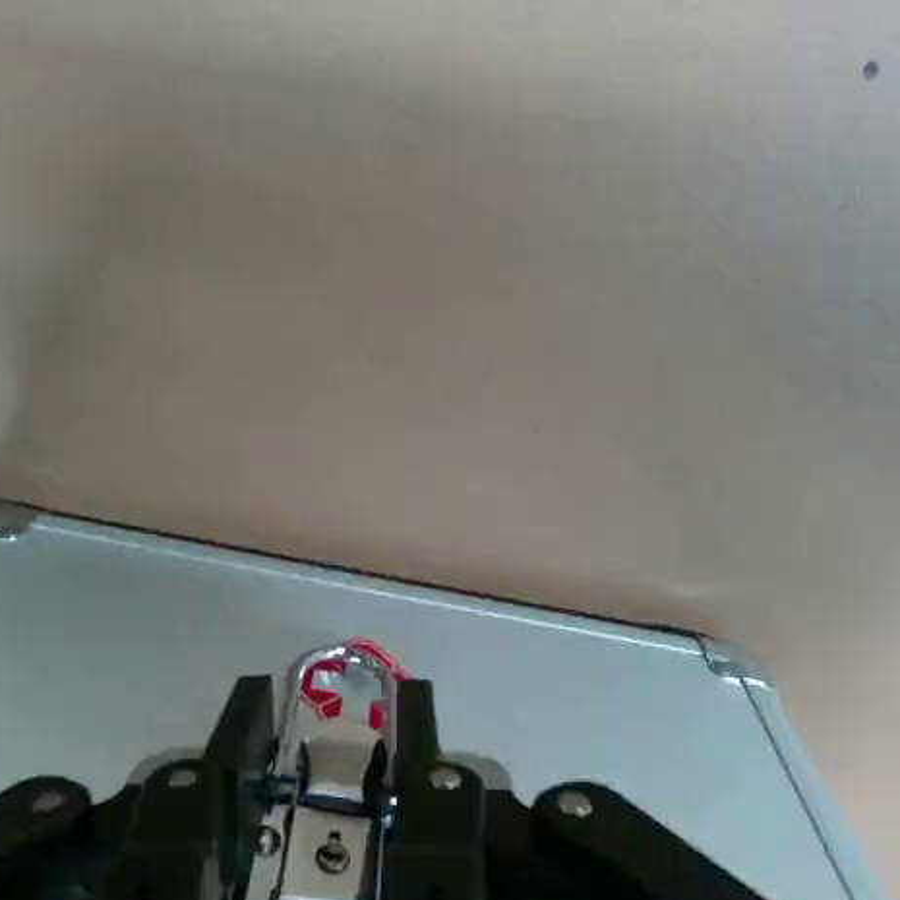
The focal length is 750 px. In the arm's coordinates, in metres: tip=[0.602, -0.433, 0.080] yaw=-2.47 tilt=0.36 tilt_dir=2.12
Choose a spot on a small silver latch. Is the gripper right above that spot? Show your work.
Small silver latch: pixel (328, 852)
Where the gripper would land: (366, 516)
Gap right in the picture ≈ 0.000 m
Gap up in the picture ≈ -0.010 m
Picture right, in the arm's axes = (cos(yaw), sin(yaw)) = (cos(-2.47), sin(-2.47)) = (-0.783, -0.622)
Picture up, in the arm's axes = (-sin(yaw), cos(yaw)) = (0.622, -0.783)
Move = gap right × picture right + gap up × picture up = 0.000 × (-0.783, -0.622) + (-0.010) × (0.622, -0.783) = (-0.006, 0.008) m
Goal = tip + move = (0.602, -0.433) + (-0.006, 0.008) = (0.596, -0.425) m
Length of the move = √((-0.006)² + 0.008²) = 0.010 m
Lined up (within 0.02 m)? 0.010 < 0.02, so yes
